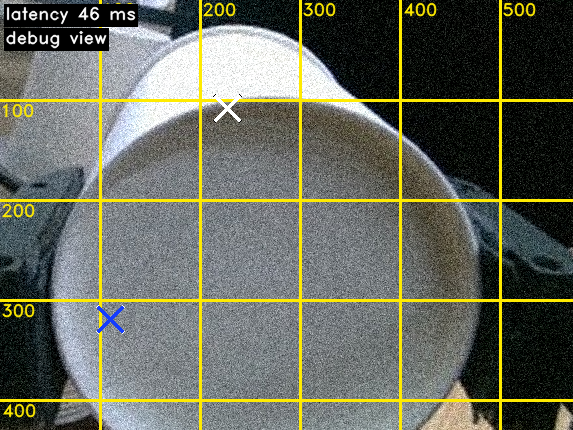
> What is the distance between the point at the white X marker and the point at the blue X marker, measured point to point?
Looks like 3.5 centimeters.
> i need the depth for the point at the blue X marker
8.0 centimeters, roughly.
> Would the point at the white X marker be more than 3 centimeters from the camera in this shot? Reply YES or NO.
YES.
